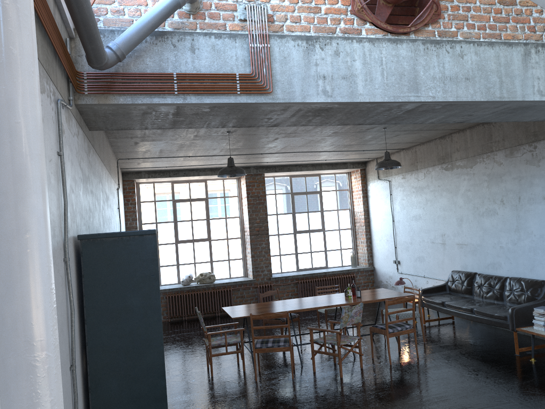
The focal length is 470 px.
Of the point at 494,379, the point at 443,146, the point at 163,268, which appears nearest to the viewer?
the point at 494,379

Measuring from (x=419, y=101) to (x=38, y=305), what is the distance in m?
4.51

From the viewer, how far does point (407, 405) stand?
5.62 metres

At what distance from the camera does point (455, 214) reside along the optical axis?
9.93m

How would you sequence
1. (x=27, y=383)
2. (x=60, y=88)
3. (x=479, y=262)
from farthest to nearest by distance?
(x=479, y=262) > (x=60, y=88) > (x=27, y=383)

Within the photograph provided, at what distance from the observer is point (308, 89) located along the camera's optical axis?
15.1 ft

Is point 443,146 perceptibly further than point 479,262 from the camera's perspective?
Yes

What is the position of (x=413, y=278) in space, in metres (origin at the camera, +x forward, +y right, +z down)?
(11.70, 3.49, 1.84)

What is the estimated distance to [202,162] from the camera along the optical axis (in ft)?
37.3

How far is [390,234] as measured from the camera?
41.6 feet

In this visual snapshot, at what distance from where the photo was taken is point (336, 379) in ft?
22.0

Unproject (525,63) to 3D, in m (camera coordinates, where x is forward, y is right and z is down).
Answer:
(5.30, 2.83, -1.58)

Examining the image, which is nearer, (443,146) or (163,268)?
(443,146)

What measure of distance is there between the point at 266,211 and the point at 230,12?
872 cm

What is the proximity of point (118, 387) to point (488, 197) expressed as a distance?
25.3 feet

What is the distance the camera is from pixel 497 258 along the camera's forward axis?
8.83m

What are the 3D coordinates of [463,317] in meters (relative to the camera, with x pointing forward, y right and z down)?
(8.36, 3.38, 2.00)

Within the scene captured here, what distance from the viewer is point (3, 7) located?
4.03 feet

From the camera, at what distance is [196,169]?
12.5 metres

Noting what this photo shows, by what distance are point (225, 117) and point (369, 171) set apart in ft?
30.4

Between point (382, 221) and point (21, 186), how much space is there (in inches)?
487

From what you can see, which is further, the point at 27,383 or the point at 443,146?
the point at 443,146

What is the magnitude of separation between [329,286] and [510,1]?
240 inches
